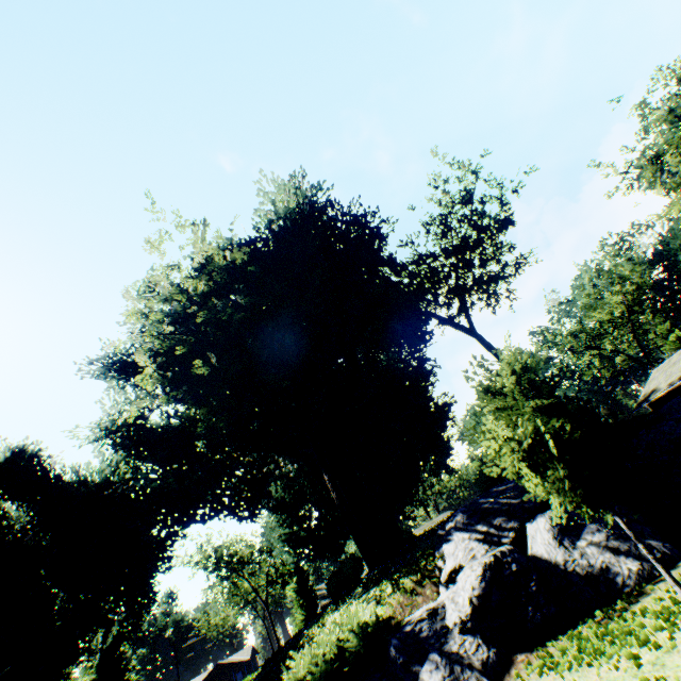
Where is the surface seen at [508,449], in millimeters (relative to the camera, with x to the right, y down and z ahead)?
(3138, 2042, 6375)

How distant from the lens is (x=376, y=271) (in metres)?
25.6

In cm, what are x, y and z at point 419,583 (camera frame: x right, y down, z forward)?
(239, 733, 1027)

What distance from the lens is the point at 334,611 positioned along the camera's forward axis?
13.0m

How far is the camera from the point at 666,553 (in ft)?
24.0

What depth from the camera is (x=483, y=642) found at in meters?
7.47

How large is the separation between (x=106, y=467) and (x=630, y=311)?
65298 mm

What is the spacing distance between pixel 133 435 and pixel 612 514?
94.7 feet

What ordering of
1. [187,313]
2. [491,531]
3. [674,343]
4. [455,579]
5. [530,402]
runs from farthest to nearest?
[674,343] > [187,313] > [491,531] > [455,579] > [530,402]

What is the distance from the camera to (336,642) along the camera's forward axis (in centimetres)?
826

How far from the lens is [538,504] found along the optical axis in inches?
386

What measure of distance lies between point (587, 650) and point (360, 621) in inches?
188

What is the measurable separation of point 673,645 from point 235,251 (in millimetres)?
21682

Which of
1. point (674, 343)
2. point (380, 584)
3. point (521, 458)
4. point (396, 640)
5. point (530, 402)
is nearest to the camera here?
point (530, 402)

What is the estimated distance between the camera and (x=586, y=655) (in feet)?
18.9

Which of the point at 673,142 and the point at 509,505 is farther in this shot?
the point at 673,142

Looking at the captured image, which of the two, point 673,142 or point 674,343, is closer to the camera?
point 673,142

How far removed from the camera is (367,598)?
11.3m

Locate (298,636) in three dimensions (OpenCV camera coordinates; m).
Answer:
(-1.85, 13.01, 14.95)

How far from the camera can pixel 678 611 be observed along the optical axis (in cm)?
534

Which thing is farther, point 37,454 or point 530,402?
point 37,454

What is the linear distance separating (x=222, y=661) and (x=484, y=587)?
312ft

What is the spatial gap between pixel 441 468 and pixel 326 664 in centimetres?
3907
